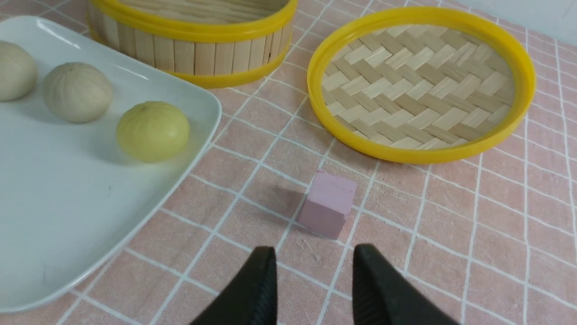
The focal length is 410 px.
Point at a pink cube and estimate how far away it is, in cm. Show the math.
Location: (327, 206)
Endpoints: (317, 233), (339, 177)
Size in the image = √((339 − 317)² + (233 − 177)²) = 60 px
Physical size ≈ 4.8 cm
Distance from the camera = focal length × physical size ÷ size in the image = 410 × 4.8 ÷ 60 = 32.8 cm
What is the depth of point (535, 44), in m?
0.63
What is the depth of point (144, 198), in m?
0.31
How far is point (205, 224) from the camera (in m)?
0.31
